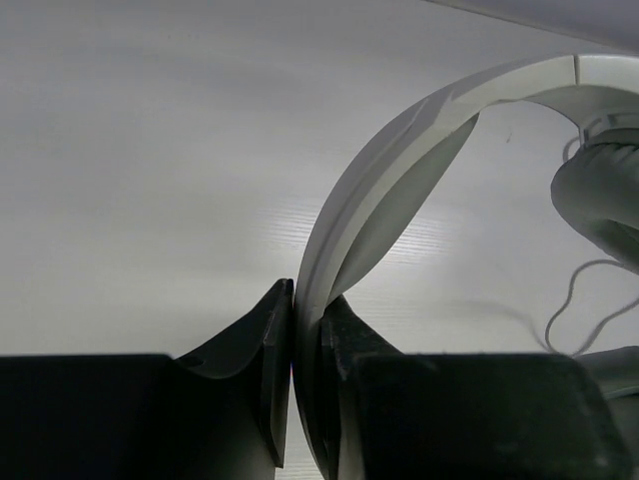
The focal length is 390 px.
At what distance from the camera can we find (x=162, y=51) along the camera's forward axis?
440 millimetres

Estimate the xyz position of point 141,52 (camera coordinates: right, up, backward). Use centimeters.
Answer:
(-19.7, 20.7, -43.4)

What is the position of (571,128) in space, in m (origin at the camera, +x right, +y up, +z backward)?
(0.370, 0.163, -0.569)

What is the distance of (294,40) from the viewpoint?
0.48m

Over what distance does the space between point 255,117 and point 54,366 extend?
0.45 m

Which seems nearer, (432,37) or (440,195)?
(440,195)

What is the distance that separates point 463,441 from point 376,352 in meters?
0.05

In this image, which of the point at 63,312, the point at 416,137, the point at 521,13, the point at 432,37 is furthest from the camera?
the point at 521,13

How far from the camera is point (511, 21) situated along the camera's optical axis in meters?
0.58

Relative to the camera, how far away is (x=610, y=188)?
4.92 inches

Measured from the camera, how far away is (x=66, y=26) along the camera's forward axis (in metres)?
0.42

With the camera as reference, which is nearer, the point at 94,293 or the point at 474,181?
the point at 94,293

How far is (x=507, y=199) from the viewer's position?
0.52 m

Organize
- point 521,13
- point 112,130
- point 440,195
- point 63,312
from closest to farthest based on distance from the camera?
1. point 63,312
2. point 112,130
3. point 440,195
4. point 521,13

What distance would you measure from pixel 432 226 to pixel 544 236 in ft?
0.55

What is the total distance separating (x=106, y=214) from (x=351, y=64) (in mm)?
338

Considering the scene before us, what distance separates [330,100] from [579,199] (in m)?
0.38

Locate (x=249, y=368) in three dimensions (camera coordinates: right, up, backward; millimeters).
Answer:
(-12, -22, -67)

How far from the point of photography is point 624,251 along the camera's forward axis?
5.58 inches

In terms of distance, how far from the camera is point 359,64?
50.0 cm

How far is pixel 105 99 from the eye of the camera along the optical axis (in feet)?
1.36

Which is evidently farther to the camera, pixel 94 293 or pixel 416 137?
pixel 94 293

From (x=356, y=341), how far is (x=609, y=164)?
10.4 centimetres
